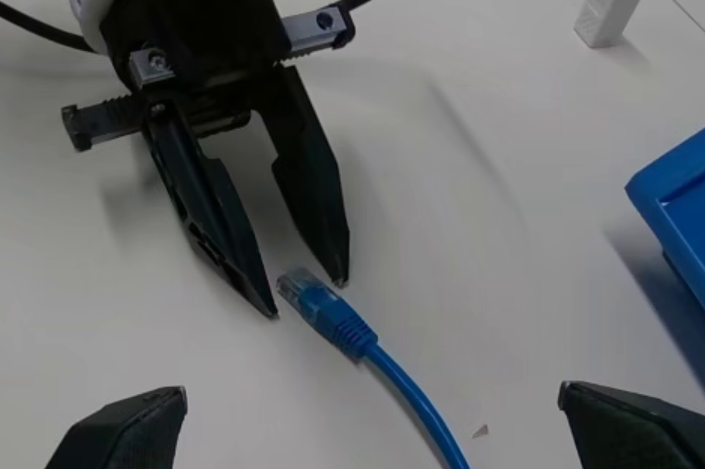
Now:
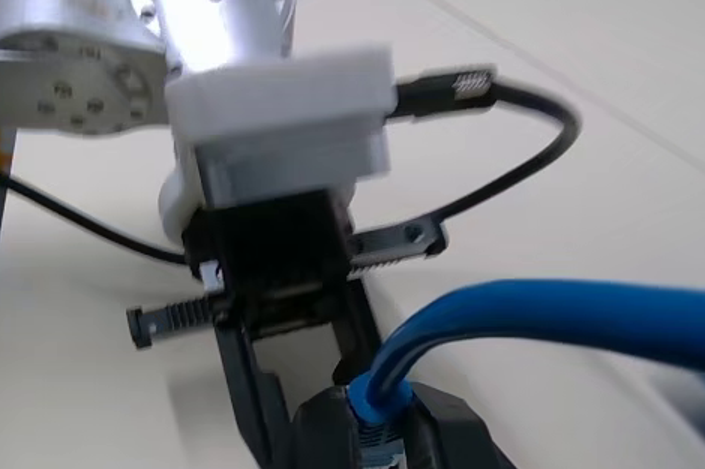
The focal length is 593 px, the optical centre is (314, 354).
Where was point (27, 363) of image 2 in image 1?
[49, 147]
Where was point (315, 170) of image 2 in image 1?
out of view
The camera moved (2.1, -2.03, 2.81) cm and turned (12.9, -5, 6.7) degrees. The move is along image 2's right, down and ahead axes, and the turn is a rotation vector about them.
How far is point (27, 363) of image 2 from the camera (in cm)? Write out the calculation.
Same point in image 1: (49, 147)
Lens distortion: small
Corrected for the turn = (49, 147) rotated by (-12.9, 5, -6.7) degrees = (106, 319)
Shift in x = 106 − 27 = 79 px
Pixels from centre = 106 − 314 = -208 px
Depth = (focal length × move right − pixels from centre × move ahead) ÷ shift = (593 × 2.1 − (-208) × 2.81) ÷ 79 = (1245.3 − (-584.48)) ÷ 79 = 1829.78 ÷ 79 = 23.2 cm
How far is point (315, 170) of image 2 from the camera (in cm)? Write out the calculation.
Same point in image 1: out of view, so can't triangulate
Estimated depth ≈ 12.6 cm
